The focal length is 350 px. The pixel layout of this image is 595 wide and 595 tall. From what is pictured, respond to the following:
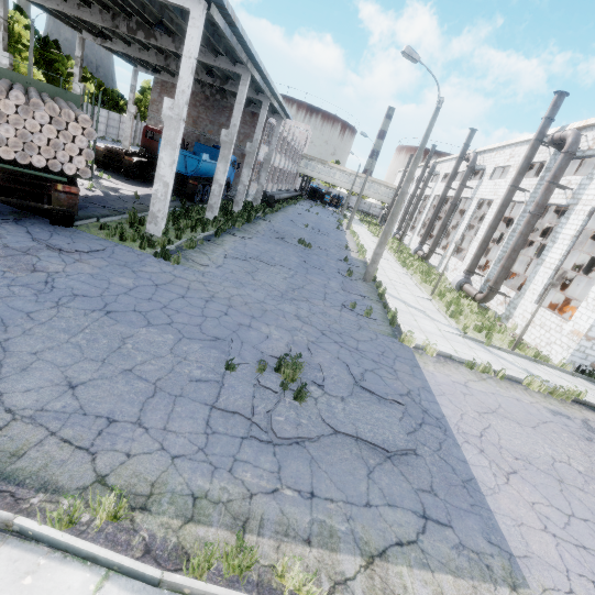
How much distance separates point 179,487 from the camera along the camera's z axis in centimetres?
425

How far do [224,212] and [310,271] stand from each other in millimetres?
9335

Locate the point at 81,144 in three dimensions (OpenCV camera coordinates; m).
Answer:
(-6.19, -4.36, 10.19)

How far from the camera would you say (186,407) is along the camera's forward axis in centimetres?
558

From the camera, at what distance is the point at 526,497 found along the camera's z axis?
6248mm

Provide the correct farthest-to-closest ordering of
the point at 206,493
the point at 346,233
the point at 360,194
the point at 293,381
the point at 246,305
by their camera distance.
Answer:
the point at 360,194 → the point at 346,233 → the point at 246,305 → the point at 293,381 → the point at 206,493

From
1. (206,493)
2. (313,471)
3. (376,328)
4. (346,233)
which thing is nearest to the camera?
(206,493)

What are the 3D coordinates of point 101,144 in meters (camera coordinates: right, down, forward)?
(-22.70, -17.63, 41.18)

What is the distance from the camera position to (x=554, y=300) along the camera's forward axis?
21.1 m

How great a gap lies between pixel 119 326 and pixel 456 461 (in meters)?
7.14

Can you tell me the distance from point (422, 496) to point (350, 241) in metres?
28.6

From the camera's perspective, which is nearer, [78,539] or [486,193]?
[78,539]

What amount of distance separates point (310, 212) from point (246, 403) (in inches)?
1712

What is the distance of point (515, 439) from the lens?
8107 mm

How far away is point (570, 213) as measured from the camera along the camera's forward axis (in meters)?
18.3

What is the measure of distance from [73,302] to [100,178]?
1733cm

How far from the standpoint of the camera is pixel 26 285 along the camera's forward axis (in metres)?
7.45

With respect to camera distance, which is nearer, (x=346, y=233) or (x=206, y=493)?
(x=206, y=493)

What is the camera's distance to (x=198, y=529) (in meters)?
3.85

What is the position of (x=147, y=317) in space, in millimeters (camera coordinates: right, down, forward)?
(-3362, 455, 7855)

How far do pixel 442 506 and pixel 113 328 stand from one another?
6.70 m

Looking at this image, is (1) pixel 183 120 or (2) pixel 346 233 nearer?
(1) pixel 183 120

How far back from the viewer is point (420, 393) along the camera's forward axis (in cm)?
873
